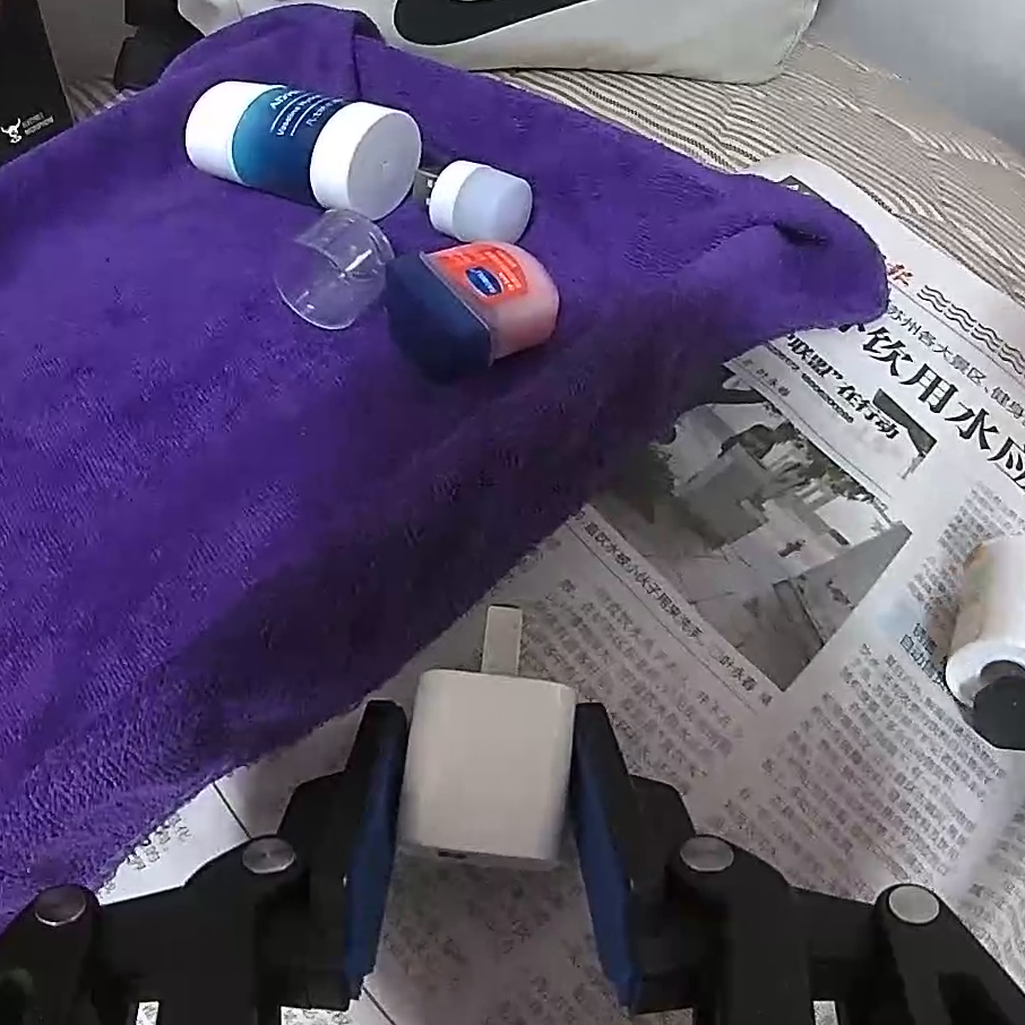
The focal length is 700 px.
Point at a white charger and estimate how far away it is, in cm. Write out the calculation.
Position in the image: (484, 790)
Endpoints: (412, 724), (571, 744)
Size in pixels = √((571 − 412)² + (744 − 724)²) = 160 px
Physical size ≈ 2.5 cm
Depth = focal length × physical size ÷ size in pixels = 700 × 2.5 ÷ 160 = 10.9 cm
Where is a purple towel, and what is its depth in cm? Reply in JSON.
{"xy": [226, 509], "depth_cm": 14.4}
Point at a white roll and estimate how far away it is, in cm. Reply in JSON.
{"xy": [1018, 580], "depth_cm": 11.7}
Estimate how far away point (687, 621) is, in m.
0.139
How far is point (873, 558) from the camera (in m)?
0.147
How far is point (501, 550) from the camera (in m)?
0.133
